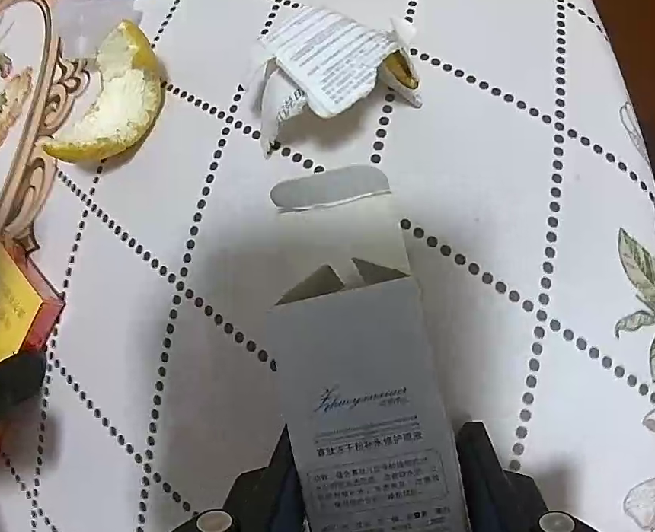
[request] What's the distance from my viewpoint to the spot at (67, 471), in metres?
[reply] 0.147 metres.
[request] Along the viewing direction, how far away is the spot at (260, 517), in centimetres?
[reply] 7.8 centimetres.
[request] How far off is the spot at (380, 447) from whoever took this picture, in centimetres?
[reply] 9.7 centimetres.
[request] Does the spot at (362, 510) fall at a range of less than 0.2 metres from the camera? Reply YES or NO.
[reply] YES.
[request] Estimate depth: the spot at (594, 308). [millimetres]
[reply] 118 millimetres.
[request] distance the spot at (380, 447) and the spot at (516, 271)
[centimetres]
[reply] 6.4 centimetres.
